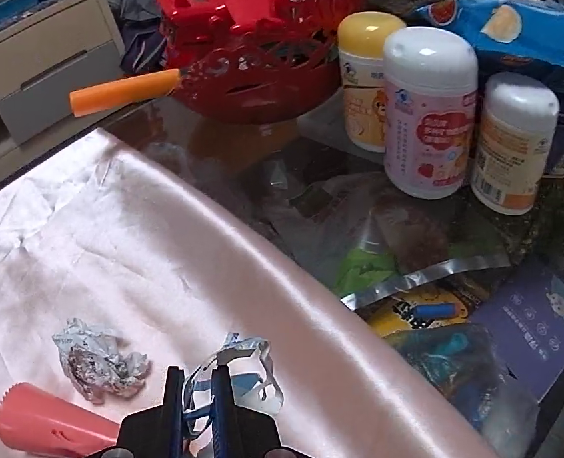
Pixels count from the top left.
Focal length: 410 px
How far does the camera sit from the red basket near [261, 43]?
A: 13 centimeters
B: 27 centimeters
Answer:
B
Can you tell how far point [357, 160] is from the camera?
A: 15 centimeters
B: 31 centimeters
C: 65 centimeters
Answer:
B
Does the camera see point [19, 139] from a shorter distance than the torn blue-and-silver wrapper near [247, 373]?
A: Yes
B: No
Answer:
B
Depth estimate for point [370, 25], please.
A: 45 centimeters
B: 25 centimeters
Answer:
B
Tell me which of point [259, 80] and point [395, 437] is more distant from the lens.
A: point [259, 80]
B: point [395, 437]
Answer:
A
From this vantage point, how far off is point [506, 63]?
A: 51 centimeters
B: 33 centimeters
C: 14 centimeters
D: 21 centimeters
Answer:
D
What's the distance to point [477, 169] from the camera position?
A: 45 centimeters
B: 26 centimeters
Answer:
B
